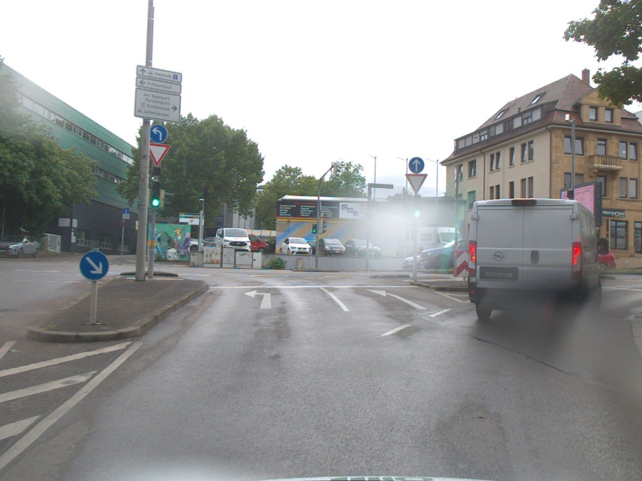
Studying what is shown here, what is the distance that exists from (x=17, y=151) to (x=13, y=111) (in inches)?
299

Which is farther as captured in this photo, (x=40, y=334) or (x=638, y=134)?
(x=638, y=134)

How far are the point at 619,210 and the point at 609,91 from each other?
4471 centimetres

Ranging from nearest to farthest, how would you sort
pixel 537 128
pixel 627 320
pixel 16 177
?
pixel 627 320
pixel 16 177
pixel 537 128

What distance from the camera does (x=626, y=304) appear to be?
15104 mm

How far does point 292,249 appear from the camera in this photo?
47629 millimetres

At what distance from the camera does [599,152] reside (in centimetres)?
6291

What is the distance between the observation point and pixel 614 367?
770 centimetres

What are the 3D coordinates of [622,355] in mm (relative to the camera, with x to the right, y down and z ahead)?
(3990, 1450, 8426)

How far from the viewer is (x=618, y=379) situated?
23.0 feet

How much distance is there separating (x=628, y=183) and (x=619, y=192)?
1369mm

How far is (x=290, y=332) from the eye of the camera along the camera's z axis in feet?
31.8

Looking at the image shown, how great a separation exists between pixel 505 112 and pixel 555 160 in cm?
1529

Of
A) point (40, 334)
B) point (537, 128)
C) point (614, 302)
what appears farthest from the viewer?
point (537, 128)

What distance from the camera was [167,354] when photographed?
7926mm

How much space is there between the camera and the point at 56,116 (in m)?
73.1

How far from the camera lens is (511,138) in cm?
5986

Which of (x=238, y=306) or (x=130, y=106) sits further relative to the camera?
(x=130, y=106)

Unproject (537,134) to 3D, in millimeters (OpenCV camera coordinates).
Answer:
(19227, -8990, 56738)

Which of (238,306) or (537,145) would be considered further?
(537,145)

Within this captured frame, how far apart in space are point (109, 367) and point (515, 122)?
58559 mm

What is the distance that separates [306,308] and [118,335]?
4.81m

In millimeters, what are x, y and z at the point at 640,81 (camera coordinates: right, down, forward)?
(7018, -3321, 13933)
